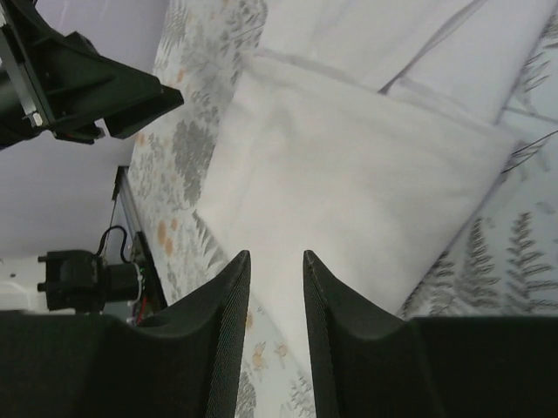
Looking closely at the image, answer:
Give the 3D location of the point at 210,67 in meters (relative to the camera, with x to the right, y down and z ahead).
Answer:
(-0.085, -0.181, 0.424)

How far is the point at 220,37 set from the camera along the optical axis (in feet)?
1.338

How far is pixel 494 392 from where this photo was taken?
3.0 centimetres

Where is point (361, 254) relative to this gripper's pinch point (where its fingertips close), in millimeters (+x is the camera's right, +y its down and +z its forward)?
(55, 8, 75)

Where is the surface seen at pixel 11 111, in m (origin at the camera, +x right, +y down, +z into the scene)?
(-0.211, -0.080, 0.267)

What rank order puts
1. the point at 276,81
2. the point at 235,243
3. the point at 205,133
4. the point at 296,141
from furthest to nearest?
the point at 205,133 > the point at 235,243 > the point at 276,81 > the point at 296,141

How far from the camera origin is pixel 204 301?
8.9 centimetres

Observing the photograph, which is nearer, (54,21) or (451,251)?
(451,251)

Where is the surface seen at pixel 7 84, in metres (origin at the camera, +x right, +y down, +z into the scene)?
(-0.208, -0.099, 0.259)

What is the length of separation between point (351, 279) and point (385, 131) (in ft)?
0.326

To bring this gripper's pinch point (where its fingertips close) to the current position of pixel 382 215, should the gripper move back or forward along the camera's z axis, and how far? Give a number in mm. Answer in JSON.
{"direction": "forward", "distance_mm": 64}

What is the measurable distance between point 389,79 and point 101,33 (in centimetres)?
57.9

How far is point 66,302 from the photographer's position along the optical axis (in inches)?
19.06

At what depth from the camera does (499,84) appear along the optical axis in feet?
0.536

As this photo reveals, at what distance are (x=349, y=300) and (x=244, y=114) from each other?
29.4 cm

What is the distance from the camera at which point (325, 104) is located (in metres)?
0.258

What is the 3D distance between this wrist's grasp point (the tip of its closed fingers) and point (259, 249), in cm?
17.0

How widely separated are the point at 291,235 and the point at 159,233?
32.7cm

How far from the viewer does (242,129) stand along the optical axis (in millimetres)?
353

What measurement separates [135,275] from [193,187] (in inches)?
8.32

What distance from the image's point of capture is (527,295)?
150 millimetres

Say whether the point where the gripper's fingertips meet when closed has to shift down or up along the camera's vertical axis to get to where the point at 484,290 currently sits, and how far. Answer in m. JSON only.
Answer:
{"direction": "down", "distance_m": 0.018}

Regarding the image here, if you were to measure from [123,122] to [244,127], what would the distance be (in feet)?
0.373

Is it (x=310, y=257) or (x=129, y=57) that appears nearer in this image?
(x=310, y=257)

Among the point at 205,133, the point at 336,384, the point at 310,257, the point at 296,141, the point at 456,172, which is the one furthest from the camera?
the point at 205,133

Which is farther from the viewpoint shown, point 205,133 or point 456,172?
point 205,133

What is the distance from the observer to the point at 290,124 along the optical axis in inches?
11.43
